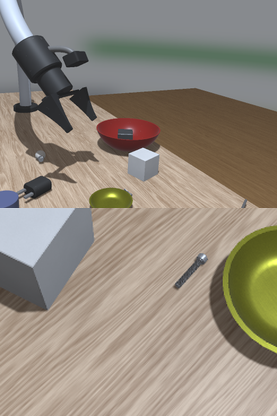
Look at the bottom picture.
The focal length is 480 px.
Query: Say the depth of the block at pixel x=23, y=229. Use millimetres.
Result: 231 mm
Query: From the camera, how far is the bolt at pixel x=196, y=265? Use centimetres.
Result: 27.8 cm
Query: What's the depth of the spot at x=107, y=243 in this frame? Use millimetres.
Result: 288 mm
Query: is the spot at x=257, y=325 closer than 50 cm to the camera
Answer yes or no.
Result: yes
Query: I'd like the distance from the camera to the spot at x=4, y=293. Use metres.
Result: 0.273 m
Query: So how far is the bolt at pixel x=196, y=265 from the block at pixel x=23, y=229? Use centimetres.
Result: 10.1 cm
